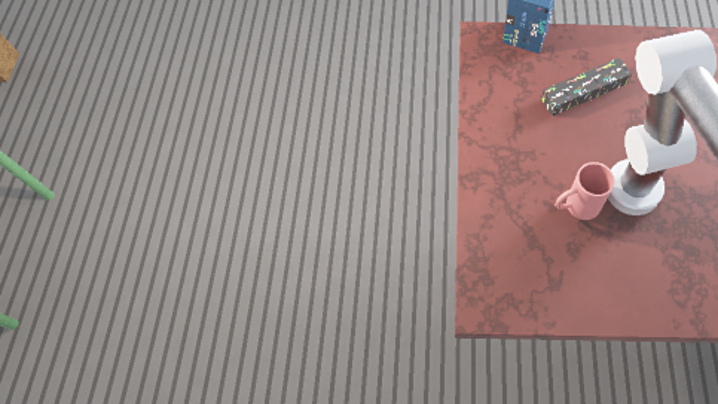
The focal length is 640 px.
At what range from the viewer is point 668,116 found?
3.088 ft

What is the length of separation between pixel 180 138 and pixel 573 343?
52.93 inches

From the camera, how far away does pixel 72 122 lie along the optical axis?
2.199m

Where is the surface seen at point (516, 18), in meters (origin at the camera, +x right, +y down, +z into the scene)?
(0.327, -0.381, 1.274)

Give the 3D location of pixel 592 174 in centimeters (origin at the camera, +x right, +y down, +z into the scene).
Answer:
(43.3, -4.9, 114.2)

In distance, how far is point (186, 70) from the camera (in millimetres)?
2239

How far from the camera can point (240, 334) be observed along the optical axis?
72.84 inches

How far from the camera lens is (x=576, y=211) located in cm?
116.5

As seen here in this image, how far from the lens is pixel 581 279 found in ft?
3.720

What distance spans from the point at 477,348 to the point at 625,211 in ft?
2.356

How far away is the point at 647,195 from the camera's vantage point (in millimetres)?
1144

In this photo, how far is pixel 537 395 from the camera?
1.682 metres

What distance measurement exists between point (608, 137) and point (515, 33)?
300 mm
